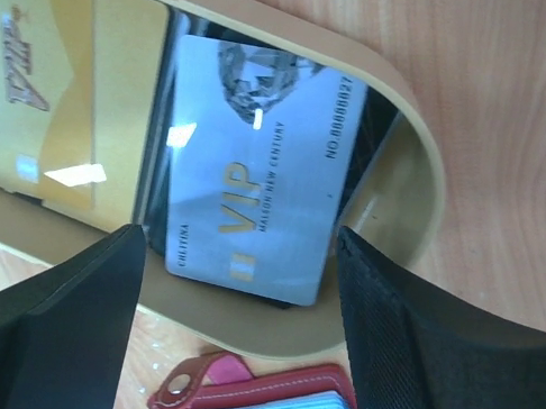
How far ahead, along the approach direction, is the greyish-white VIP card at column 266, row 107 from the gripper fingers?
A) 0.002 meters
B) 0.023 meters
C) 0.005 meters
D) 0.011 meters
B
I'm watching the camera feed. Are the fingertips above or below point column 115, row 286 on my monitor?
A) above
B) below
A
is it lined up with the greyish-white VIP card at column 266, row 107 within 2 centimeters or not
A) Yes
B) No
B
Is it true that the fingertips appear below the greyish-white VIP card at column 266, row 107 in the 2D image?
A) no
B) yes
B
